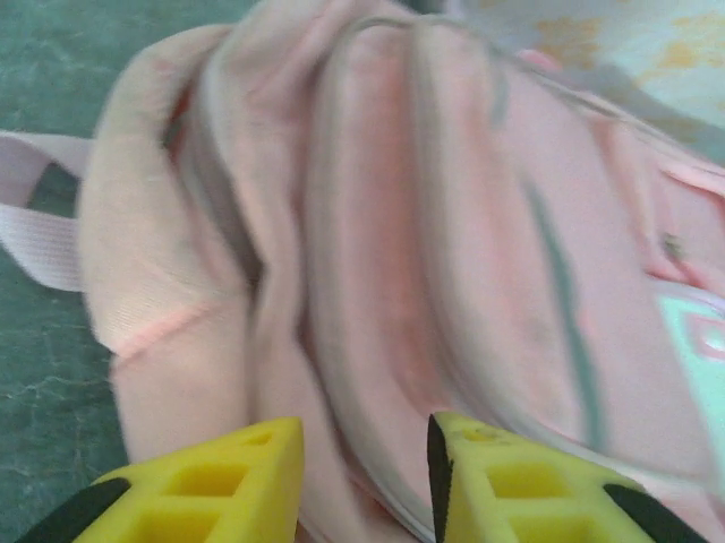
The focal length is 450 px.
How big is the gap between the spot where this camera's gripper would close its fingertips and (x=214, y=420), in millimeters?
46

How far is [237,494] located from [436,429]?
0.126 ft

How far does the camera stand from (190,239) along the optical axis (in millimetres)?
135

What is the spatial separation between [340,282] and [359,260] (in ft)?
0.039

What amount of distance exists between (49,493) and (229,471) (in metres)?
0.118

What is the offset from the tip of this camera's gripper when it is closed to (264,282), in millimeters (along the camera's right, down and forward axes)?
(-30, -32, 48)

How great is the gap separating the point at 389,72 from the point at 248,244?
10.9 cm

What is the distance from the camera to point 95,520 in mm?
58

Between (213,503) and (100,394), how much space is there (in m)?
0.125

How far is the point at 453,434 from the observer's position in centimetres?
7.9

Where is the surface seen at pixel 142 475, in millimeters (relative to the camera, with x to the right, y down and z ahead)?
(-33, 32, 68)

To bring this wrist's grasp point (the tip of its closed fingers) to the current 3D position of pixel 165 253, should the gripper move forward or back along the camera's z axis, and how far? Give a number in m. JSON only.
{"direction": "forward", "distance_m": 0.035}

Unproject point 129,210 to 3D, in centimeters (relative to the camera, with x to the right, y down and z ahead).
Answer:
(-6.6, -1.8, 12.8)

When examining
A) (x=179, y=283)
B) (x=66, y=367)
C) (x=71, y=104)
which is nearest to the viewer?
(x=179, y=283)

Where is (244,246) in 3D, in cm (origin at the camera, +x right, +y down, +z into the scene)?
(-3.7, -0.9, 14.5)

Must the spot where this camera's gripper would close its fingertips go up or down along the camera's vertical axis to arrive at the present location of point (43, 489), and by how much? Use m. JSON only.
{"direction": "down", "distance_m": 0.037}

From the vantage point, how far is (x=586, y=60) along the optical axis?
1.163 ft

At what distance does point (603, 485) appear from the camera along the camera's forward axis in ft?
0.203

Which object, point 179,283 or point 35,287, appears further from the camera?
point 35,287

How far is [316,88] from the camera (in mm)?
182

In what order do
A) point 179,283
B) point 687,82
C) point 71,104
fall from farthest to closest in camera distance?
1. point 687,82
2. point 71,104
3. point 179,283

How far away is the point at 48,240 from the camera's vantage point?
0.163 metres

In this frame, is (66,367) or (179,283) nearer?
(179,283)

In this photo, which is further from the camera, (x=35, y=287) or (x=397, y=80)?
(x=397, y=80)

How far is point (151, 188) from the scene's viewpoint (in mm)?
133

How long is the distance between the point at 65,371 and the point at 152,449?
6.9 cm

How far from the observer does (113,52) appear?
0.640 feet
